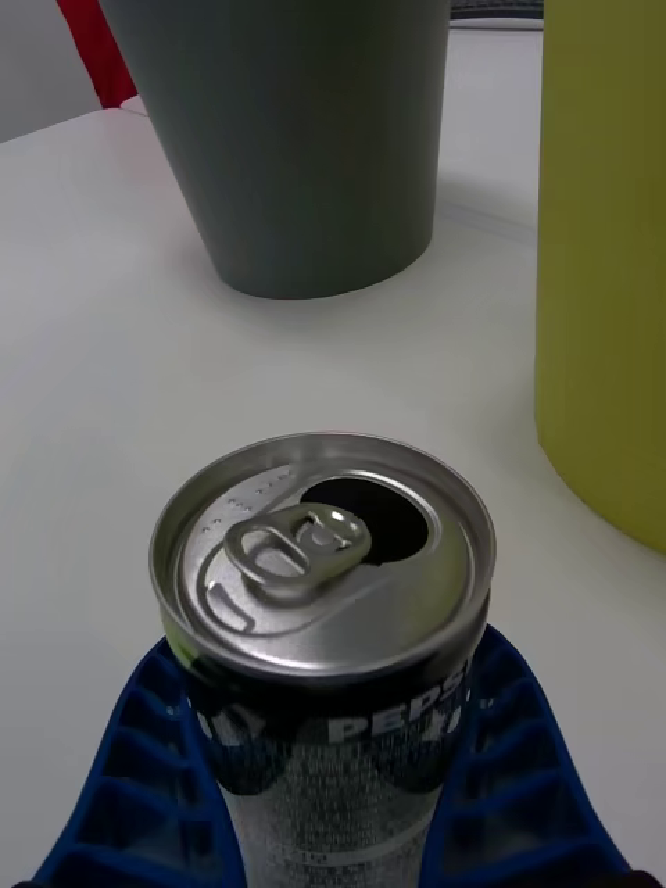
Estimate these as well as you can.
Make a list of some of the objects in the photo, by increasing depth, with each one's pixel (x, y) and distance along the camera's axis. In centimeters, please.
- yellow cylindrical container: [601, 362], 16.3 cm
- gray cup: [300, 139], 26.5 cm

